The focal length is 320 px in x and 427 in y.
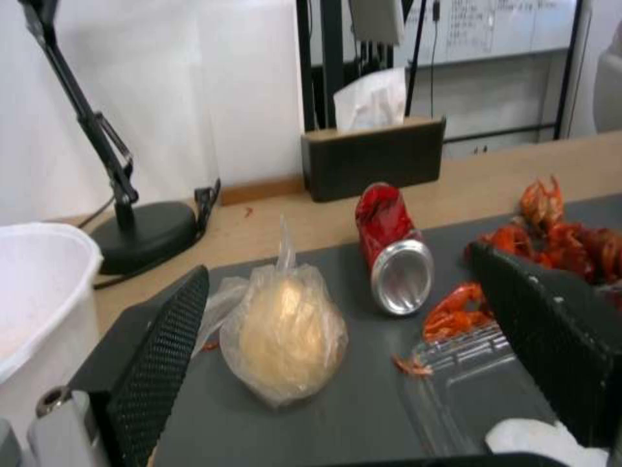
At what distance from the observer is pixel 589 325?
70 mm

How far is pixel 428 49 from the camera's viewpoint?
7.564 ft

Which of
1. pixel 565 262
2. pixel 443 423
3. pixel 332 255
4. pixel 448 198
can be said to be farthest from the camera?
pixel 448 198

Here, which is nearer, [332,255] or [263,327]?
[263,327]

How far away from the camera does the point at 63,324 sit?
0.542 ft

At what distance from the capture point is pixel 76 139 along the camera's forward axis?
0.535m

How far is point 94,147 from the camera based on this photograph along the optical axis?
42.4cm

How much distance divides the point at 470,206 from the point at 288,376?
1.174 ft

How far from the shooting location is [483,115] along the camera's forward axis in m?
2.769

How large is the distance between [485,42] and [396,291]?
2690 millimetres

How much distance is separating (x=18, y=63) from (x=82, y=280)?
1.646 ft

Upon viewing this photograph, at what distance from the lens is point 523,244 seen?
30.2 centimetres

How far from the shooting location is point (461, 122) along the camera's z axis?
2756mm

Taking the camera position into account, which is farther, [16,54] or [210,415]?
[16,54]

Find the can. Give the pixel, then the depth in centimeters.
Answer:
[392, 249], 26.0 centimeters

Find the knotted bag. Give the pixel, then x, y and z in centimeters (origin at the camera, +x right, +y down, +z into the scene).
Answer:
[285,338], at (-1.6, 5.0, 20.7)

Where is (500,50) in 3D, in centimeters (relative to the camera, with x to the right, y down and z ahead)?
(146.9, -108.0, 240.5)

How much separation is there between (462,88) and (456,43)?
413 mm

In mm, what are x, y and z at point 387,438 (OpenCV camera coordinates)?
(48, 94, 197)
